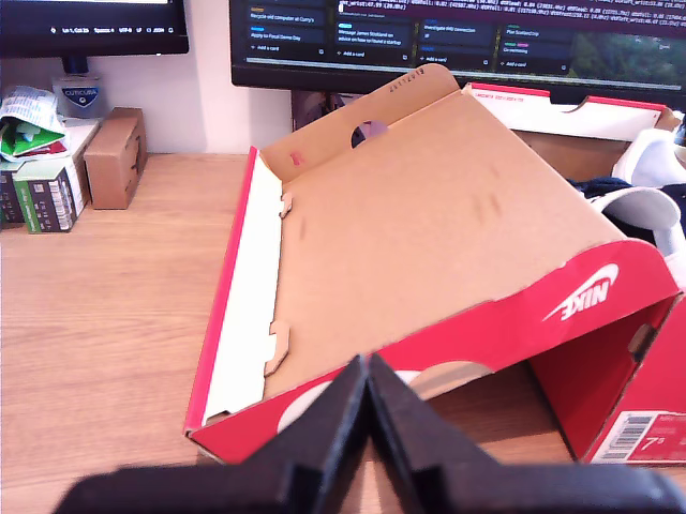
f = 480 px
What's the z-distance of pixel [466, 393] from the camera?
(A) 294 millimeters
(B) 123 millimeters
(C) 190 millimeters
(A) 294 millimeters
Roughly how far is pixel [144, 47] from pixel [35, 259] in the actual scene?
(A) 108 millimeters
(B) 490 millimeters
(C) 1044 millimeters
(D) 230 millimeters
(D) 230 millimeters
Which is nearer to us in this shot, pixel [528, 318] or pixel [555, 23]?
(A) pixel [528, 318]
(B) pixel [555, 23]
(A) pixel [528, 318]
Estimate depth: pixel [407, 49].
(A) 458 millimeters
(B) 208 millimeters
(C) 2212 millimeters
(D) 1006 millimeters
(A) 458 millimeters
closest to cam between pixel [108, 29] and pixel [35, 259]?
(A) pixel [108, 29]
(B) pixel [35, 259]
(B) pixel [35, 259]
How much is the distance from pixel [407, 49] to pixel [528, 318]?
(A) 353 millimeters
(B) 697 millimeters
(A) 353 millimeters
